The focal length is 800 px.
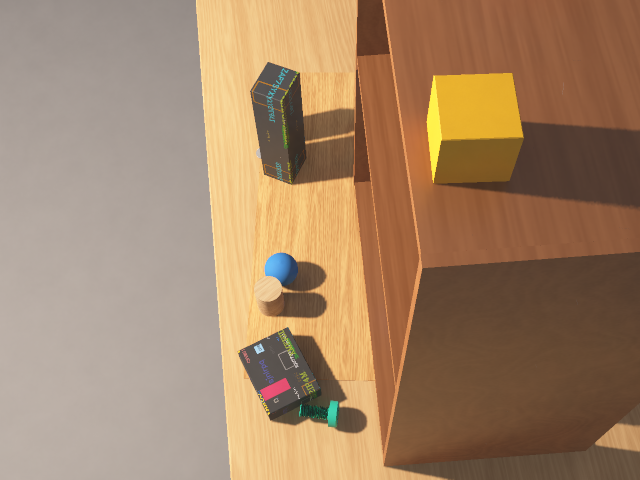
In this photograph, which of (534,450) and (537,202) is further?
(534,450)

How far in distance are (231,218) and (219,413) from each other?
2.422ft

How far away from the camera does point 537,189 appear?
0.483 metres

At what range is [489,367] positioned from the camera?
2.063ft

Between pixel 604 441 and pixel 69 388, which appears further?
pixel 69 388

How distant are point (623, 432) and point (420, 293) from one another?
1.847 ft

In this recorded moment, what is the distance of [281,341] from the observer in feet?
3.176

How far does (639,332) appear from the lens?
1.908 feet

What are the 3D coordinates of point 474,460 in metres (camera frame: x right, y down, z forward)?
(0.178, 0.254, 0.923)

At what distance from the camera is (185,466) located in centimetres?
164.8

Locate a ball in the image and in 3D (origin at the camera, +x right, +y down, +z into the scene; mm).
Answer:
(282,268), at (-47, 35, 998)

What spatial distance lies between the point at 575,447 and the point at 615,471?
5.7 centimetres

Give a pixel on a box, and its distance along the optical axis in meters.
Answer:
(279, 122), 0.980 meters

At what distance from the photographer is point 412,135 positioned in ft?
1.652

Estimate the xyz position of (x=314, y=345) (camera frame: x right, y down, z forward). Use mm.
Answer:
(-7, 131, 993)

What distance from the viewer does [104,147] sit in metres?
2.026

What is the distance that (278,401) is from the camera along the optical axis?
3.062 feet

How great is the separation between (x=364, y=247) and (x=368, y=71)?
0.268 metres
